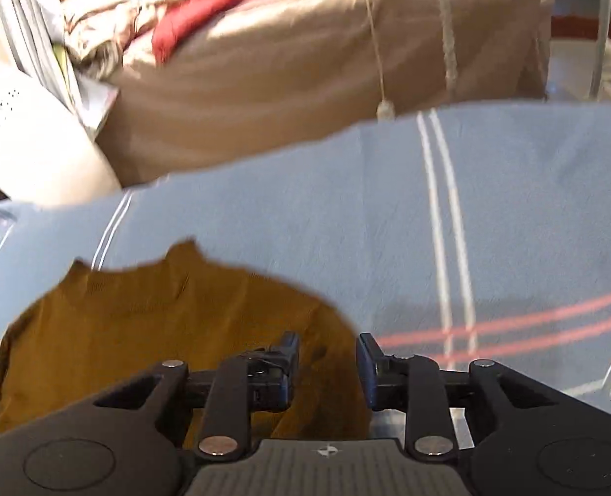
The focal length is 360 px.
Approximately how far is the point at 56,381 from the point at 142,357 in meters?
0.105

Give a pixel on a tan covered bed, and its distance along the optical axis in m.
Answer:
(327, 51), 0.791 m

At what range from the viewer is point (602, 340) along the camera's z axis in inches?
5.45

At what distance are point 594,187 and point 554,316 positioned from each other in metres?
0.095

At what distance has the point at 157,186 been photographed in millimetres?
343

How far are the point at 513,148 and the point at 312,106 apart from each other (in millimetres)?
765

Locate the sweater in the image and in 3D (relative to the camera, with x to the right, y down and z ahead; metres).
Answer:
[170, 322], at (-0.093, 0.051, 0.237)

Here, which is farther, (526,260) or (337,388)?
(526,260)

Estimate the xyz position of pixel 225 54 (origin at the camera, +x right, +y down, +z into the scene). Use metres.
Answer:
(-0.204, -0.481, 0.816)

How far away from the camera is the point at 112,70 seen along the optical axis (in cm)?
86.9

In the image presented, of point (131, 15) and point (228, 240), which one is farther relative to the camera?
point (131, 15)

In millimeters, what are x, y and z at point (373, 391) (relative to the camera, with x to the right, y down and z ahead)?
(17, 37, 89)

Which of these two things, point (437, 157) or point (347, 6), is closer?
point (437, 157)

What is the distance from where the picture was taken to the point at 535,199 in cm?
19.7

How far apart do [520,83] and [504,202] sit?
3.062ft

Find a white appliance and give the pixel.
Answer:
(15, 135)

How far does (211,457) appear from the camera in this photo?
54mm

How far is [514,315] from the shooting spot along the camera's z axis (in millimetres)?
168

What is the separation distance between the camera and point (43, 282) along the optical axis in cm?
33.0

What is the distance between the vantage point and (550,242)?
0.179m

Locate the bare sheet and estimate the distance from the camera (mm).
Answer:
[522,224], 192 mm
